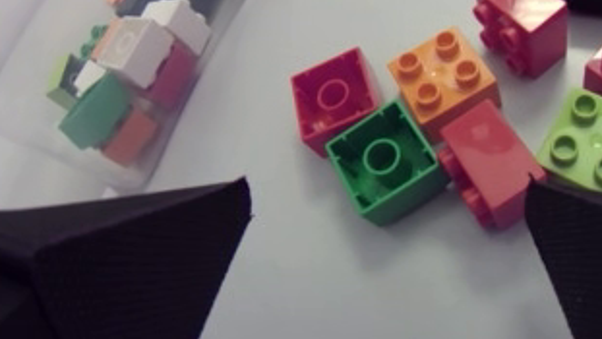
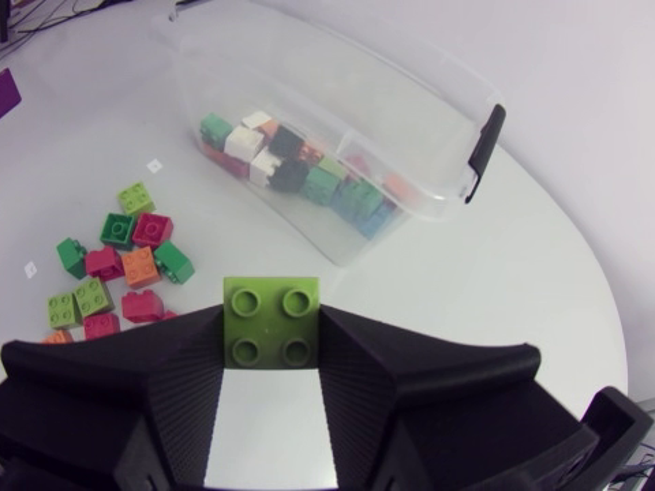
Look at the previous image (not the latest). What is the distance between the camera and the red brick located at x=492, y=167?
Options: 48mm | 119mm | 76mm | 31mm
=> 119mm
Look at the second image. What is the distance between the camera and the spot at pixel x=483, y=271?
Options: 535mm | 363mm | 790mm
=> 363mm
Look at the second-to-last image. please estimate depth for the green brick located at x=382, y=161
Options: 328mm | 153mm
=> 153mm
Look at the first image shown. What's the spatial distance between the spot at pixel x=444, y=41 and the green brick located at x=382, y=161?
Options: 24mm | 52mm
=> 52mm
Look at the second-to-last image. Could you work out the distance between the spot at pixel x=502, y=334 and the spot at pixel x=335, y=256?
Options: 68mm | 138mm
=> 68mm
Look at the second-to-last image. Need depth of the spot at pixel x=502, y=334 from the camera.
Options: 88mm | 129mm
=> 129mm
